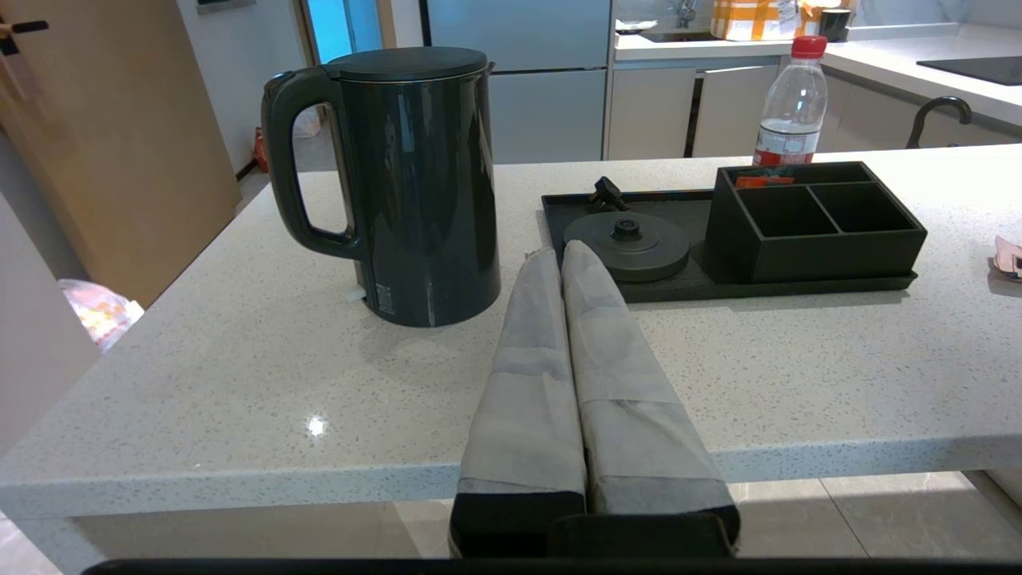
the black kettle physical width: 0.179 m.
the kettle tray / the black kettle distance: 0.330 m.
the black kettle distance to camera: 0.416 m.
